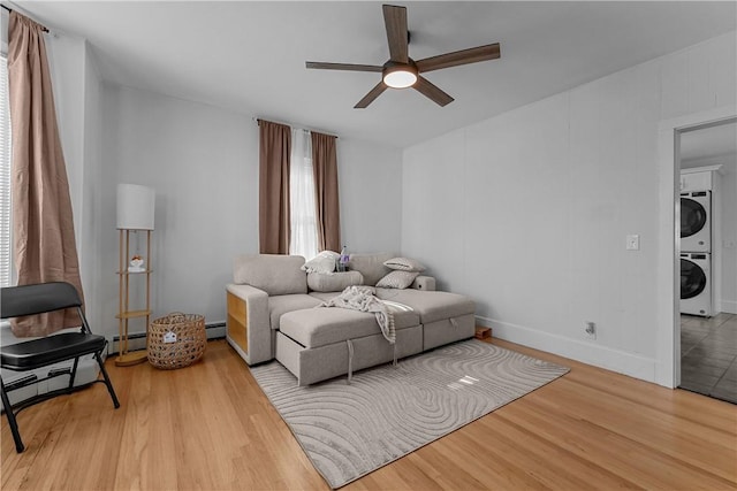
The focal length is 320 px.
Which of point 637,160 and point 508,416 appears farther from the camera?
point 637,160

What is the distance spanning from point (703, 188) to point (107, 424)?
25.4 feet

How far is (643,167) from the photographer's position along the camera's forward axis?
2664 millimetres

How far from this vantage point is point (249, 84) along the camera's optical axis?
3.02 meters

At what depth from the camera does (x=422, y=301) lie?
10.8 feet

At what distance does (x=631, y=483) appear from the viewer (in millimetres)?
1491

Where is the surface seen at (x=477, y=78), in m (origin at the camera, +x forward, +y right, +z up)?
(2.87, 0.96, 1.48)

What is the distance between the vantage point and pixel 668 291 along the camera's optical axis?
252cm

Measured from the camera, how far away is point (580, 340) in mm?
3014

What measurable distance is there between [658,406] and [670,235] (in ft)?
4.17

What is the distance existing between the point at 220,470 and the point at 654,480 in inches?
80.1

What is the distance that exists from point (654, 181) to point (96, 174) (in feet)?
15.4

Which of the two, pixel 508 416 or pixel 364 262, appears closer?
pixel 508 416

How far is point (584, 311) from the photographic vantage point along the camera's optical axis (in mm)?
3010

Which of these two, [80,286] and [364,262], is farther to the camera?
[364,262]

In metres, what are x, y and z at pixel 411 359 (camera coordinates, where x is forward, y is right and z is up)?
(2.99, 0.40, -1.05)

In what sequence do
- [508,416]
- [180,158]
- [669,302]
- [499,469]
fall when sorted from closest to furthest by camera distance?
1. [499,469]
2. [508,416]
3. [669,302]
4. [180,158]

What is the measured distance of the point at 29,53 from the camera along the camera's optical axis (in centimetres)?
217

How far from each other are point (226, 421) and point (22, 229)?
5.95 ft

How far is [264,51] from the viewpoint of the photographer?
2486 mm

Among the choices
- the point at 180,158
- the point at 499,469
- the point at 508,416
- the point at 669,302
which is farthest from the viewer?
the point at 180,158

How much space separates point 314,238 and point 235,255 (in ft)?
3.41

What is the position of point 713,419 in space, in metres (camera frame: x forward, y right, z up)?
(2.03, 2.15, -1.08)
